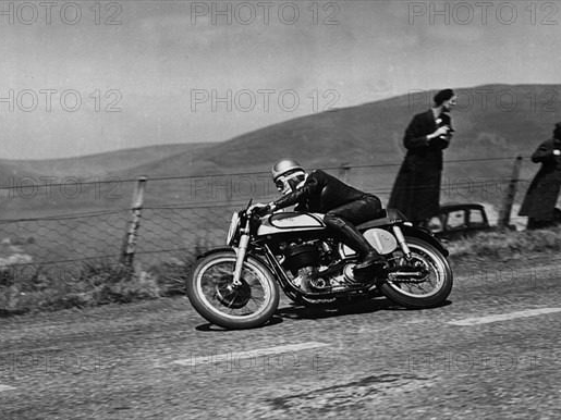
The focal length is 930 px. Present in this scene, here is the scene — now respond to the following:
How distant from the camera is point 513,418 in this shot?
4.98 metres

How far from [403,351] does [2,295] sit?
5176 millimetres

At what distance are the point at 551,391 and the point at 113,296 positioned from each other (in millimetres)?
5719

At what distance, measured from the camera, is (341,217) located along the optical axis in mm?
8203

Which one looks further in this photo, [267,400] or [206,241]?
[206,241]

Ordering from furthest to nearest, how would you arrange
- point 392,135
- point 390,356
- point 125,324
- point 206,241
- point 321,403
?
point 392,135, point 206,241, point 125,324, point 390,356, point 321,403

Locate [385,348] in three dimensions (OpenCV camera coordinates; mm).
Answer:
(765, 1016, 6808)

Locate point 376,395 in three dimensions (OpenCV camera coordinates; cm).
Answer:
(57, 110, 552)

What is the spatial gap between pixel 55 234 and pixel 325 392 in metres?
52.4

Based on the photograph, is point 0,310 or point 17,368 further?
point 0,310

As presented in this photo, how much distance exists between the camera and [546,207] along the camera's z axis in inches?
560

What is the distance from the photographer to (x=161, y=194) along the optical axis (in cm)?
7775

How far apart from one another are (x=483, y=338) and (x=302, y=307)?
7.57 feet

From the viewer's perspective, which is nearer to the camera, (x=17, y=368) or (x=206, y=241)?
(x=17, y=368)

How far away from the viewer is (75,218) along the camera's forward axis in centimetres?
1121

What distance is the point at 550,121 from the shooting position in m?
66.2

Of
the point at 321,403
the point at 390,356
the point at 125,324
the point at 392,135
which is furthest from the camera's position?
the point at 392,135

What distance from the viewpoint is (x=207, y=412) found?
5.35 meters

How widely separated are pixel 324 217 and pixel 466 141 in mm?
55249

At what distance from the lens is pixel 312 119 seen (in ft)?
253

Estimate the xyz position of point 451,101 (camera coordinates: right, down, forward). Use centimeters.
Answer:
(232, -147, 1263)

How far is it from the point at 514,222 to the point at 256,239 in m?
7.71

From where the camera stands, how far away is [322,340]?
284 inches
